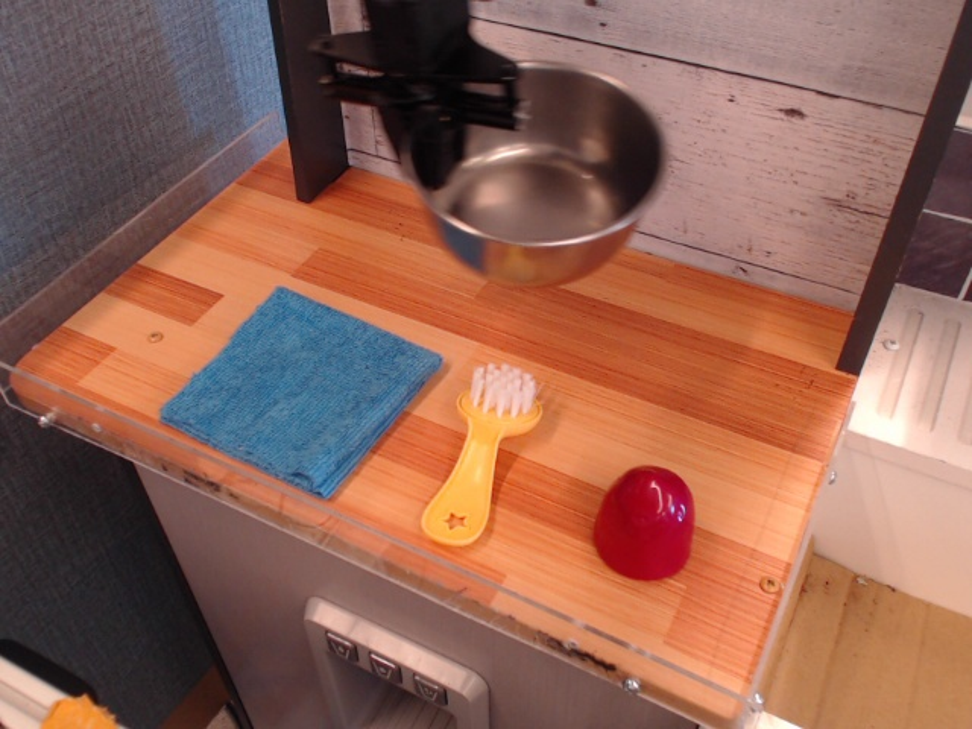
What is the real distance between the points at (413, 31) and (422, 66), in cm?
1.7
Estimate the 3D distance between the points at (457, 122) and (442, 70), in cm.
2.9
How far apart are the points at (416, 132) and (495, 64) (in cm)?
6.2
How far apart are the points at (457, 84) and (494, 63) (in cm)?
2.3
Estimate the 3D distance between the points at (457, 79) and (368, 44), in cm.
5.4
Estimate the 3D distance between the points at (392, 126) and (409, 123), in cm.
0.9
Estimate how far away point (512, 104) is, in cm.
41.5
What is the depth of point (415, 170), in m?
0.461
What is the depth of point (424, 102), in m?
0.426
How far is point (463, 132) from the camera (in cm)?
45.5
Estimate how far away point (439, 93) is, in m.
0.422
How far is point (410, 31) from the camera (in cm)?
39.4
